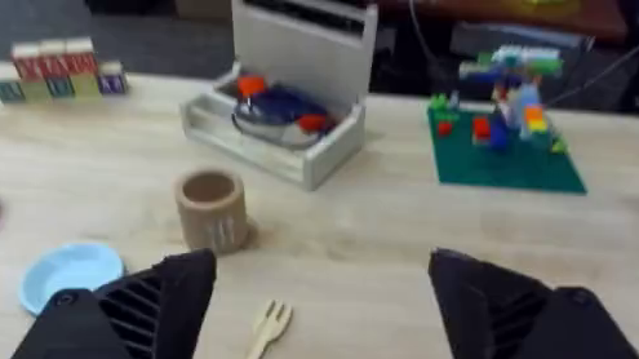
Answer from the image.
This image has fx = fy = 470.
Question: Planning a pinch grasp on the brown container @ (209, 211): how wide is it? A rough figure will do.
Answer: 2 in.

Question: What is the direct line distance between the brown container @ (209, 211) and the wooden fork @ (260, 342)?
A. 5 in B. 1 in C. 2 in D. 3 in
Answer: A

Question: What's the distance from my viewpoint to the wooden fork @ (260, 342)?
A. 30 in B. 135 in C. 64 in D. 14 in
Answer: D

